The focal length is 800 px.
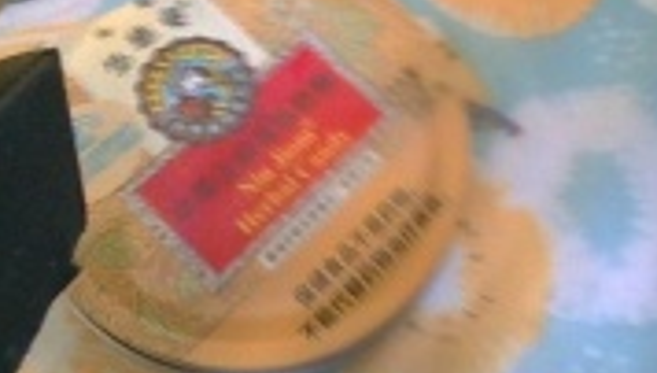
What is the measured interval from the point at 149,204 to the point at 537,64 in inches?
3.28

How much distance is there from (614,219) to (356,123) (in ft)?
0.186

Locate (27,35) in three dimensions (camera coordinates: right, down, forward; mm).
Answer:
(-55, -28, 148)

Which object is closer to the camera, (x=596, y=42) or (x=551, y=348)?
(x=551, y=348)

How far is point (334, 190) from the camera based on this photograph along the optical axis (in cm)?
12.3

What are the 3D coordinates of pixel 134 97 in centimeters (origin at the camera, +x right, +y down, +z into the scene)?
(-3.0, -1.4, 12.6)

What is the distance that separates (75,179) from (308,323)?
0.133 feet

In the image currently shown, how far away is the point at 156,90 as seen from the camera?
5.01 inches

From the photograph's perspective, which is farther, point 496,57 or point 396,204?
point 496,57

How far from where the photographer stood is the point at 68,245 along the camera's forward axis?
94 millimetres

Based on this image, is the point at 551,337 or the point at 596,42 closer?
the point at 551,337

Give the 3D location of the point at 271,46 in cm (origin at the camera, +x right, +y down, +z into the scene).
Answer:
(-0.9, -2.3, 13.2)

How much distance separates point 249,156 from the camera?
124mm

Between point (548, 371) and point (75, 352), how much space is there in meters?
0.080

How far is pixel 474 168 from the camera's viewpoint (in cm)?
15.0

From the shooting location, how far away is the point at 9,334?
0.084 m

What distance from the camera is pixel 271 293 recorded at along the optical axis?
0.387 ft

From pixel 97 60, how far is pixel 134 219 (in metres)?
0.028

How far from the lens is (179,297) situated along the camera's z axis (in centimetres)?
11.7

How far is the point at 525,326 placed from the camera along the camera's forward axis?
0.462 feet
